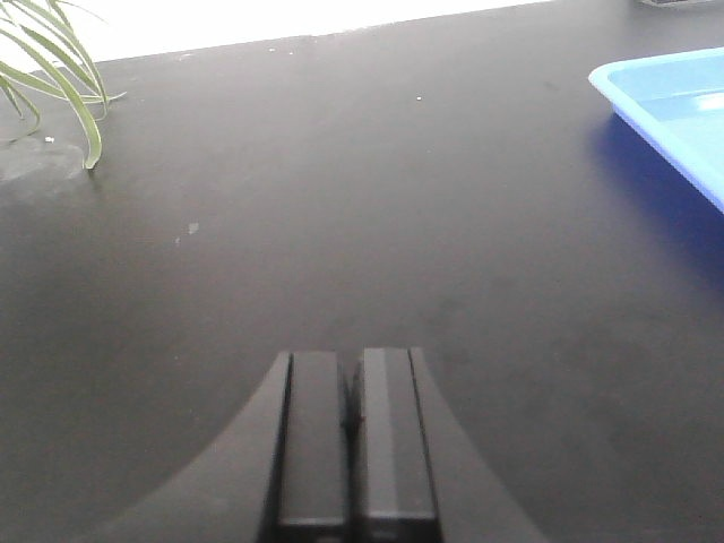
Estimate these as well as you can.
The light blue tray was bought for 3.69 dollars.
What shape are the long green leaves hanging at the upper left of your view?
Long, thin and curved

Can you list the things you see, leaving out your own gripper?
Dark tabletop, light blue tray, green plant leaves

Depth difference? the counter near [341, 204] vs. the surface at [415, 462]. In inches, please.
~12.8 inches

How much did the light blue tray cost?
3.69 dollars

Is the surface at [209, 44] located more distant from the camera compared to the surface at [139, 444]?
Yes

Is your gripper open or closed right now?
Closed, or nearly so

